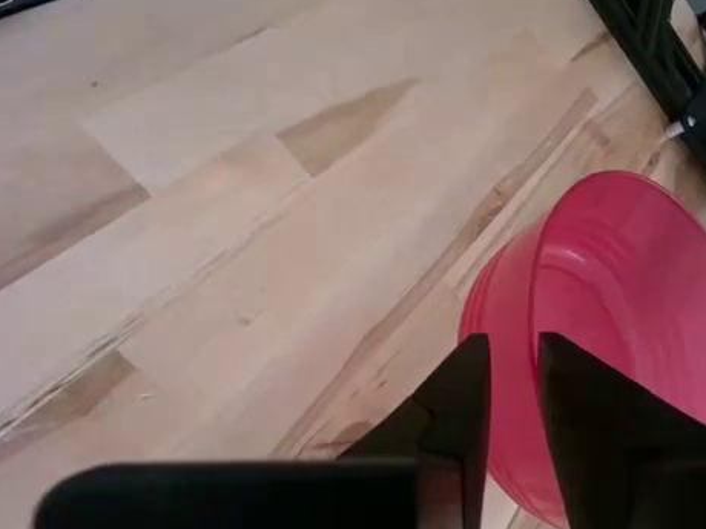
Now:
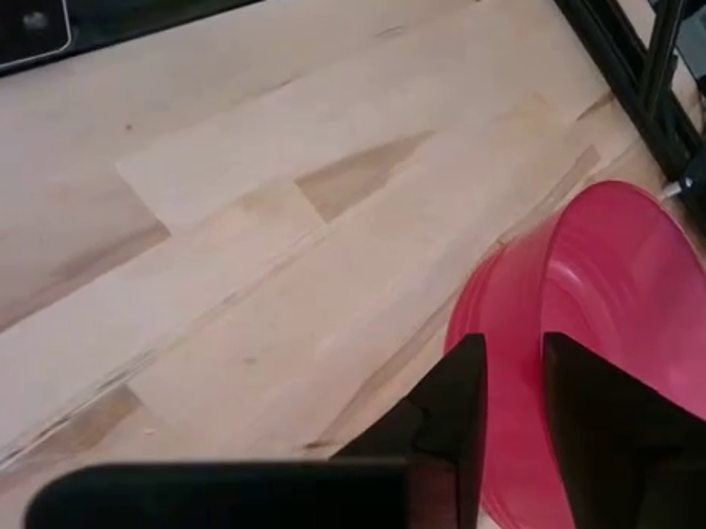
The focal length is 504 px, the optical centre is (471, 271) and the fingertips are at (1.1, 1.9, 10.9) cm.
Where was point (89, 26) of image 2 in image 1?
out of view
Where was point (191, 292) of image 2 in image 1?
[175, 253]
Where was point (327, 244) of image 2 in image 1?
[314, 199]
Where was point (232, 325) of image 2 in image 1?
[222, 286]
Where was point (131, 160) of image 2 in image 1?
[99, 118]
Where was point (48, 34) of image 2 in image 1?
out of view
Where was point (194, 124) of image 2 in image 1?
[164, 79]
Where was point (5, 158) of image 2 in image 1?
out of view
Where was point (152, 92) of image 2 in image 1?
[116, 45]
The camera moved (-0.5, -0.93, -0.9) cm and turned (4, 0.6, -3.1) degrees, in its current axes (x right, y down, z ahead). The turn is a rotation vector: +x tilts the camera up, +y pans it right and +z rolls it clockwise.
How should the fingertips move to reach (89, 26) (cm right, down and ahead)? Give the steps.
In image 1: out of view, so can't triangulate
Depth ≈ 23.7 cm
Right of the camera ≈ -18.2 cm
Down from the camera ≈ -11.7 cm
From the fingertips = (right, down, depth) - fingertips = (-18.2, -11.7, 23.7) - (1.1, 1.9, 10.9) = (-19.3, -13.6, 12.8) cm
Is that point where the fingertips would close? no
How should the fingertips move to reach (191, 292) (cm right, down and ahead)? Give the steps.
In image 1: (175, 253)
Lens distortion: small
With the camera's turn undone = (175, 253) rotated by (-4, -0.6, 3.1) degrees = (169, 272)
Parallax in x = 169 - 191 = -22 px
Pixels from centre = 169 - 471 = -302 px
Depth = (focal length * move right - pixels from centre * move ahead) / parallax = (504 * (-0.5) - (-302) * (-0.9)) / (-22) = (-252 - 271.8) / (-22) = -523.8 / (-22) = 23.8 cm
Right of the camera ≈ -13.4 cm
Down from the camera ≈ 1.0 cm
From the fingertips = (right, down, depth) - fingertips = (-13.4, 1.0, 23.8) - (1.1, 1.9, 10.9) = (-14.5, -0.9, 12.9) cm
Is that point where the fingertips would close? no
